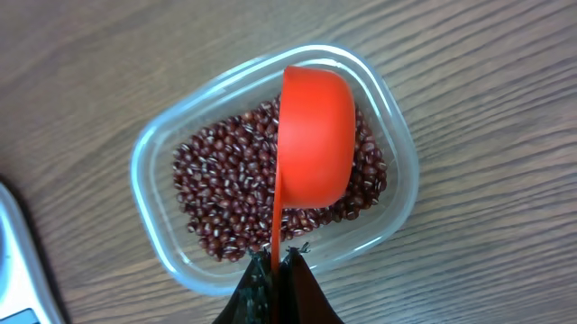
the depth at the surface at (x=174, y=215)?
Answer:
0.189 m.
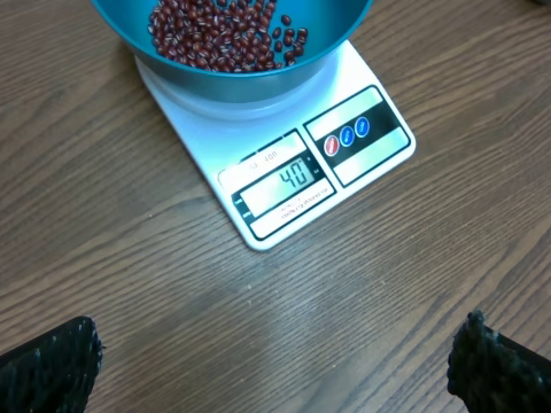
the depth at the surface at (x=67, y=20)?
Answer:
0.302 m.
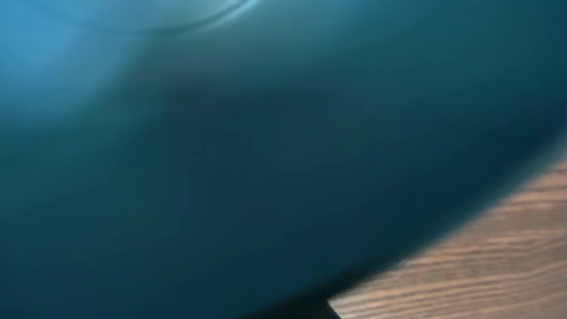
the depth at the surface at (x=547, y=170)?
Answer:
0.148 m.
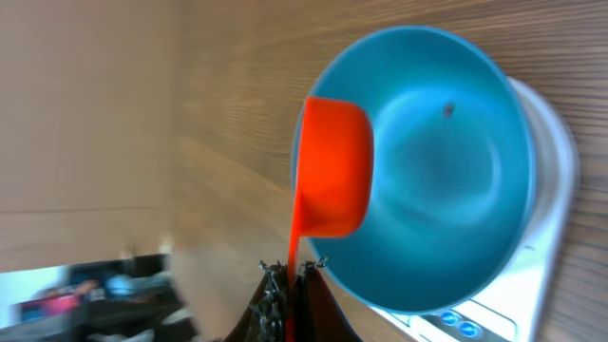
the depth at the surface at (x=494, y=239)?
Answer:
0.182 m.
